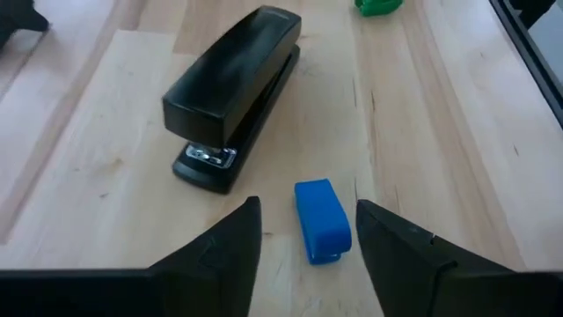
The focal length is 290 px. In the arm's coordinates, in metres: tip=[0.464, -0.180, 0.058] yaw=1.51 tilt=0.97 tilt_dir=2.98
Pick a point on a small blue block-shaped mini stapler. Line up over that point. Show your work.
Small blue block-shaped mini stapler: pixel (321, 219)
Spot straight below the gripper: (294, 243)
Error right in the picture ≈ 0.009 m
Error up in the picture ≈ 0.005 m
Picture right, in the arm's axes = (cos(yaw), sin(yaw)) = (cos(1.51), sin(1.51)) = (0.061, 0.998)
Picture up, in the arm's axes = (-sin(yaw), cos(yaw)) = (-0.998, 0.061)
Move = error right * picture right + error up * picture up = 0.009 * (0.061, 0.998) + 0.005 * (-0.998, 0.061) = (-0.004, 0.009) m
New position = tip + move = (0.464, -0.180) + (-0.004, 0.009) = (0.460, -0.171) m
Length of the move = sqrt((-0.004)^2 + 0.009^2) = 0.010 m
Lined up before the move (within 0.02 m)? 0.010 < 0.02, so yes
